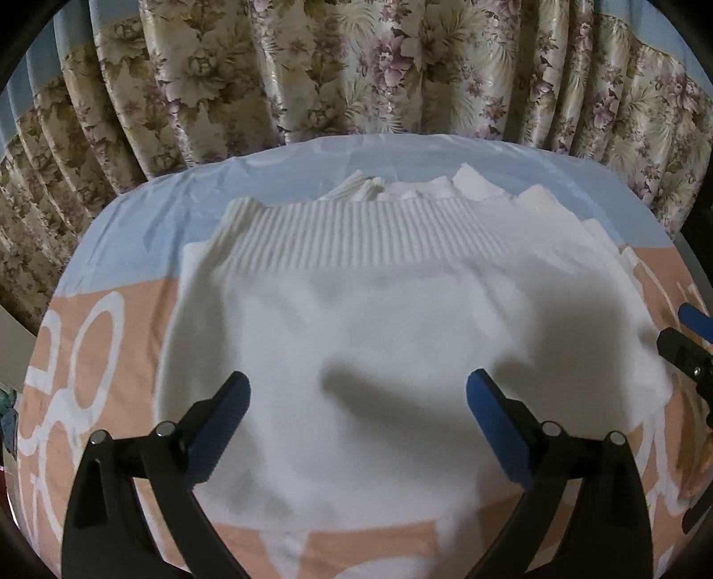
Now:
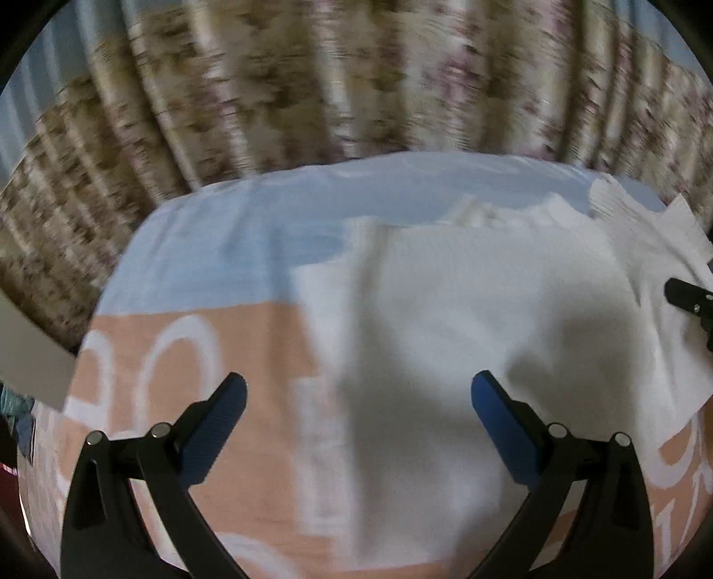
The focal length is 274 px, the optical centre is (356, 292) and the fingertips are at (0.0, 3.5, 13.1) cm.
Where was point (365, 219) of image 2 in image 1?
[238, 201]
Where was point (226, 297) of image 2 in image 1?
[138, 275]
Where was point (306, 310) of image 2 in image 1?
[180, 283]
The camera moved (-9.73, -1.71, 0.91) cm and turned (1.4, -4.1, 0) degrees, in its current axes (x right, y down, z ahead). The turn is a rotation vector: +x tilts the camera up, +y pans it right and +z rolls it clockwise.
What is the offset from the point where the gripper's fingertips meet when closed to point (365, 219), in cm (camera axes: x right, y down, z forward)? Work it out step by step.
Same point in image 1: (238, 201)
Lens distortion: too large to triangulate
Depth by eye ≈ 22.9 cm
Right of the camera ≈ 0.7 cm
Down from the camera ≈ -6.3 cm
From the fingertips = (right, down, depth) − fingertips = (0.7, -6.3, 22.9) − (0.0, 3.5, 13.1) = (0.7, -9.8, 9.8) cm
If I closed now, would that point be between the fingertips? no
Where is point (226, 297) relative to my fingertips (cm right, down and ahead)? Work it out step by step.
Same point in image 1: (138, 275)
Lens distortion: too large to triangulate
Depth by eye ≈ 23.2 cm
Right of the camera ≈ -12.0 cm
Down from the camera ≈ 0.5 cm
From the fingertips = (right, down, depth) − fingertips = (-12.0, 0.5, 23.2) − (0.0, 3.5, 13.1) = (-12.0, -3.0, 10.1) cm
If I closed now, would that point be between the fingertips? no
